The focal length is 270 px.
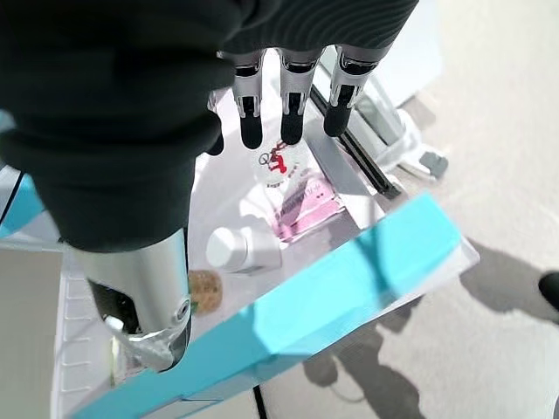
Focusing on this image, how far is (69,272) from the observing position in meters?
0.418

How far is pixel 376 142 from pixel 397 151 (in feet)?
0.246

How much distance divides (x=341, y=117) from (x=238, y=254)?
0.156 meters

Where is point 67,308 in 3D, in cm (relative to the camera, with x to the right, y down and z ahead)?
(-30.1, 14.1, 38.9)

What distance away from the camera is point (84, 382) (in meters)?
0.353

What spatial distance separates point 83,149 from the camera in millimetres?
47

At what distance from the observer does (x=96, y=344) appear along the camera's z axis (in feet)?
1.269

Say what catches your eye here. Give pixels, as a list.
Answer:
- pink box (293, 187)

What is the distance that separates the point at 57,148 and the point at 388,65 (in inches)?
19.50

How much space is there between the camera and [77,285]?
16.29 inches

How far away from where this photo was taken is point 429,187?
0.701 metres

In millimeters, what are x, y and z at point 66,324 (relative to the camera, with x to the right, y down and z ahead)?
(-293, 159, 378)

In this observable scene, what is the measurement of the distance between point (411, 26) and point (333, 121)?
1.226 ft

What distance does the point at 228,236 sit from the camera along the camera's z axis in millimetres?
253

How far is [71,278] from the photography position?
1.359 feet
